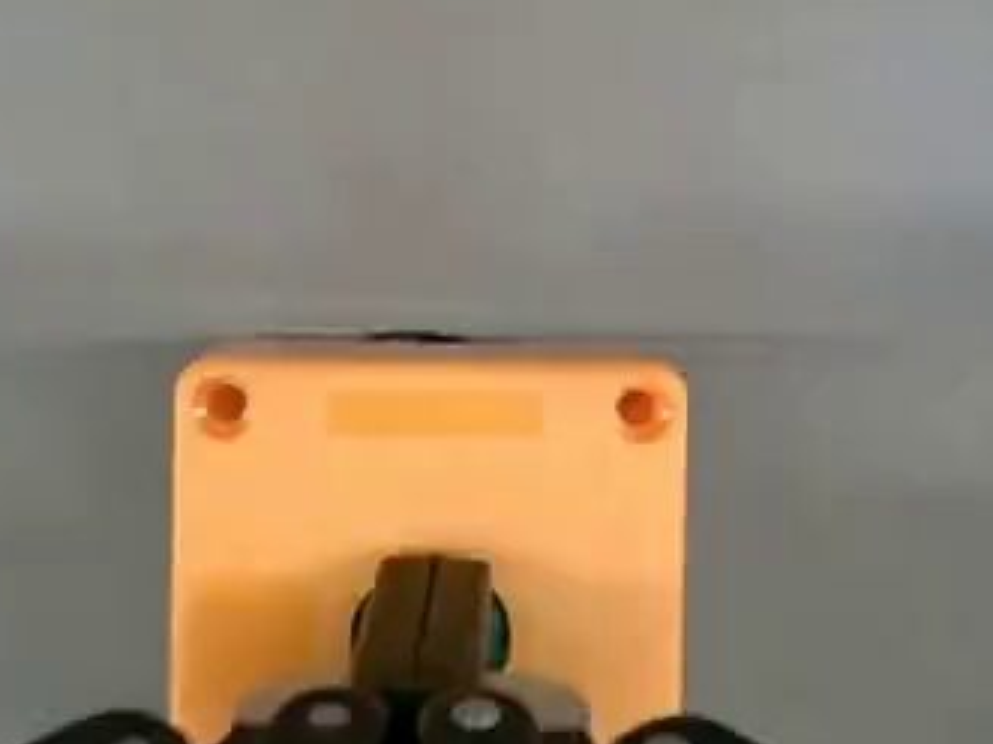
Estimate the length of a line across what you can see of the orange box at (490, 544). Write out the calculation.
Real size ≈ 7.5 cm
Endpoints: (172, 544), (685, 544)
Size in pixels = 685 - 172 = 513 px
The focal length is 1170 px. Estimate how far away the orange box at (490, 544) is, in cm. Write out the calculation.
Depth = focal length * real size / size in pixels = 1170 * 7.5 / 513 = 17.1 cm
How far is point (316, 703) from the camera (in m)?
0.111
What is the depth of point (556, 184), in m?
0.233
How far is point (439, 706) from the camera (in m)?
0.113
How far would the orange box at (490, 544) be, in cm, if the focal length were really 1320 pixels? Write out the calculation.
Depth = focal length * real size / size in pixels = 1320 * 7.5 / 513 = 19.3 cm
